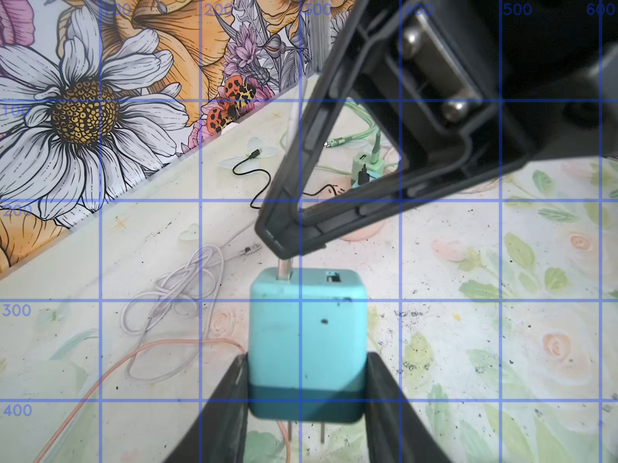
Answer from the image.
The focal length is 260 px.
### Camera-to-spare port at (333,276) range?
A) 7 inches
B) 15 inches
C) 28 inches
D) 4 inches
D

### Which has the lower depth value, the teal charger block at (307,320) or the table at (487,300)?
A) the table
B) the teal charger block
B

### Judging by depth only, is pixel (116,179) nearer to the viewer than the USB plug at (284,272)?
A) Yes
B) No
B

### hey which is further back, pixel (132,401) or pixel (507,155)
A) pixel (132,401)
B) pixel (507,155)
A

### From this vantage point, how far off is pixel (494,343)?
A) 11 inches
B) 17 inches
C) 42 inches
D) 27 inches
A

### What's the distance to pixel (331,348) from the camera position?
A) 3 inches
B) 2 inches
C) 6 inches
A

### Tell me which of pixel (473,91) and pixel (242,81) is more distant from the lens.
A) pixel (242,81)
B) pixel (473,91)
A

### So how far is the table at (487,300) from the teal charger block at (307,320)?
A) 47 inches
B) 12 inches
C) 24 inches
B

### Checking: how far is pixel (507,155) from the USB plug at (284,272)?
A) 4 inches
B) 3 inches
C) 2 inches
B

